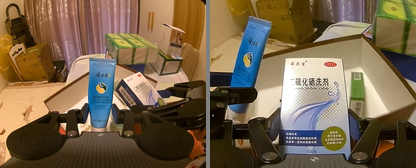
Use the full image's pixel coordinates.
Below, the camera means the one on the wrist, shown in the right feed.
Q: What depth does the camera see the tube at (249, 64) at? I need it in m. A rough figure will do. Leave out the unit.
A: 0.17
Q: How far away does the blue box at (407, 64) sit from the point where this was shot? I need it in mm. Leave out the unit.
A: 362
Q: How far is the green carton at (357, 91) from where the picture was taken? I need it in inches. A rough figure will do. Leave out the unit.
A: 12
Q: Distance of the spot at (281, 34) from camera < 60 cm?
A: no
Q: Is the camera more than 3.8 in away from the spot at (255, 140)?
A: no
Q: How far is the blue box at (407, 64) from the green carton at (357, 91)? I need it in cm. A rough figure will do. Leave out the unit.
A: 20
